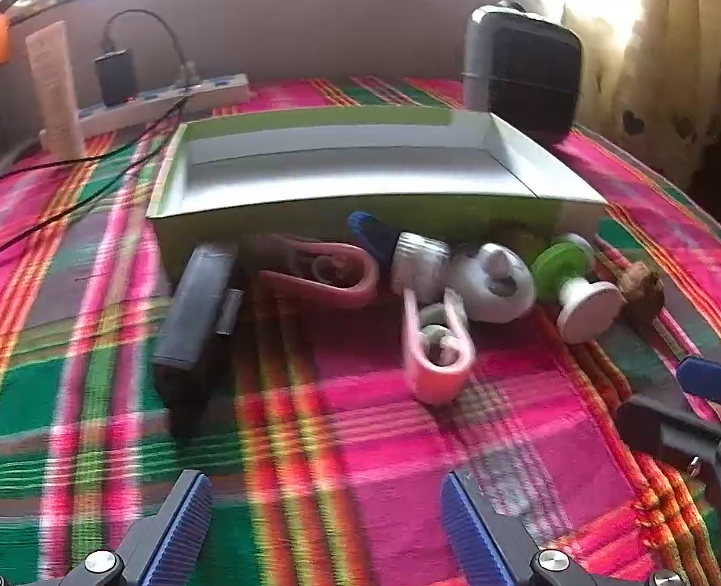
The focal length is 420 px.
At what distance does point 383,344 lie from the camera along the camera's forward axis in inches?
6.36

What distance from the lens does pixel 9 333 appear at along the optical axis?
15.5 cm

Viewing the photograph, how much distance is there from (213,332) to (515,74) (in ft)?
1.136

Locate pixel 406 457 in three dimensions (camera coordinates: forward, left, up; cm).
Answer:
(12.5, -1.5, -5.1)

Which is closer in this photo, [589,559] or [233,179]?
[589,559]

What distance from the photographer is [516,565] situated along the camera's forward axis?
6.6 centimetres

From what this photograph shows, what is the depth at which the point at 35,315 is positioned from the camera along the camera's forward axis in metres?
0.165

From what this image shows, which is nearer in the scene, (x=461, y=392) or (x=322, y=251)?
(x=461, y=392)

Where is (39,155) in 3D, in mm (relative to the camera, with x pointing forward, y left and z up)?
(368, 364, 183)

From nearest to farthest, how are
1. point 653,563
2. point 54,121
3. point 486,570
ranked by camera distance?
1. point 486,570
2. point 653,563
3. point 54,121

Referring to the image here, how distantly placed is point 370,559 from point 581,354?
125mm

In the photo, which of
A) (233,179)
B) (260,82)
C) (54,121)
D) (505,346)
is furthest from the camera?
(260,82)

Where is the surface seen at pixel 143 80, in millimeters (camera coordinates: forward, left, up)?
(503, 303, 328)

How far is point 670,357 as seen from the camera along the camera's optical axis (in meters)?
0.170

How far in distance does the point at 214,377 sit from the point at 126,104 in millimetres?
416

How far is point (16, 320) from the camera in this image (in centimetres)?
16.2

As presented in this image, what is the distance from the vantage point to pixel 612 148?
1.475 ft

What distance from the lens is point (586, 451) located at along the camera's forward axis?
0.421 feet

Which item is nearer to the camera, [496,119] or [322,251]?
[322,251]

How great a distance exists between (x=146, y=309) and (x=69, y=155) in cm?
26.7

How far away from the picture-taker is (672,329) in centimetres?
18.6

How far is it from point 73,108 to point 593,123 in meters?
0.863

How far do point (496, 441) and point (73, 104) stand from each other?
0.416 meters
